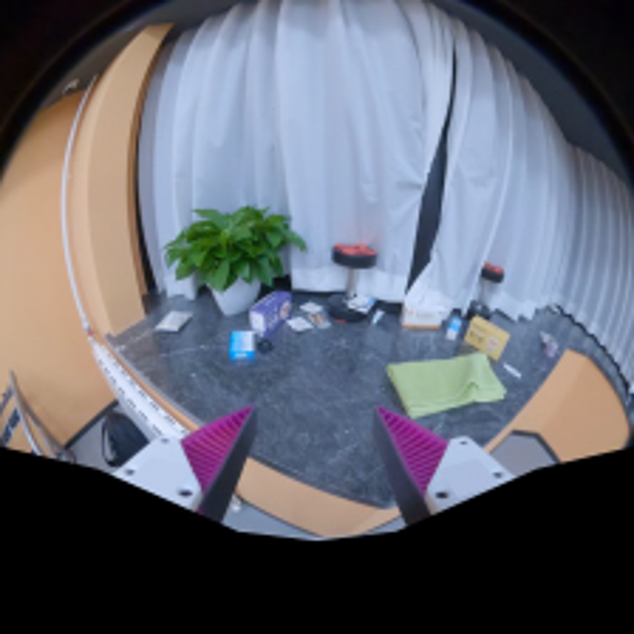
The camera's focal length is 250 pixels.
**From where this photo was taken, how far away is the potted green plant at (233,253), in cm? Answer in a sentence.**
The camera is separated from the potted green plant at (233,253) by 70.8 cm.

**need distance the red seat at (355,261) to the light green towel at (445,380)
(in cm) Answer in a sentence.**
In the real scene, the red seat at (355,261) and the light green towel at (445,380) are separated by 47.9 cm, point to point.

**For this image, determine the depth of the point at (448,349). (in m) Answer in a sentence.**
The camera sees the point at (448,349) at a depth of 0.797 m.

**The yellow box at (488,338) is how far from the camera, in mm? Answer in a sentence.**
Measured from the camera, the yellow box at (488,338) is 756 mm away.

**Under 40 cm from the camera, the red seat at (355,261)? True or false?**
False.

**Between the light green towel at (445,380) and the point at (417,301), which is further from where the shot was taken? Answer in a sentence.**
Of the point at (417,301) and the light green towel at (445,380), the more distant from the viewpoint is the point at (417,301).

